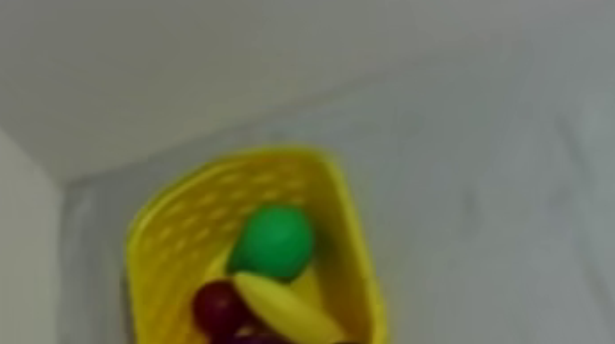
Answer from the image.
The range from the camera to the point at (13,59) is 614 mm.
The depth of the yellow basket seen at (157,305) is 561 mm.
The depth at the point at (8,179) is 656 mm.
A string stretched from the point at (8,179) to the yellow basket seen at (157,305) would measure 228 mm.
In camera coordinates, the point at (489,253) has a depth of 593 mm.
The distance between the lens and the point at (50,253) is 682 mm.
